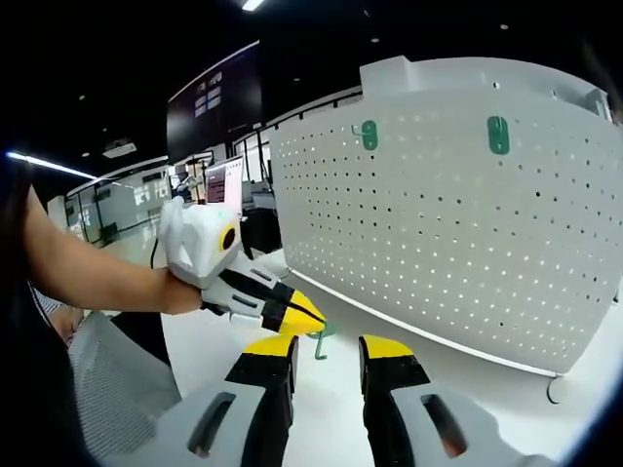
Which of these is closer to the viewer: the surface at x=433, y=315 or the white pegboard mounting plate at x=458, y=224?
white pegboard mounting plate at x=458, y=224
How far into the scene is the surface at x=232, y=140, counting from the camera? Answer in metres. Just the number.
0.624
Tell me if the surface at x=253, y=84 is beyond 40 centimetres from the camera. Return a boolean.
true
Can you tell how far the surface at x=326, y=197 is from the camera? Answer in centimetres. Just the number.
37.9
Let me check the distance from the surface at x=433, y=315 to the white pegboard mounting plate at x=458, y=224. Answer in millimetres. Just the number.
152
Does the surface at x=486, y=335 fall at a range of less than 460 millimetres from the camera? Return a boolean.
true
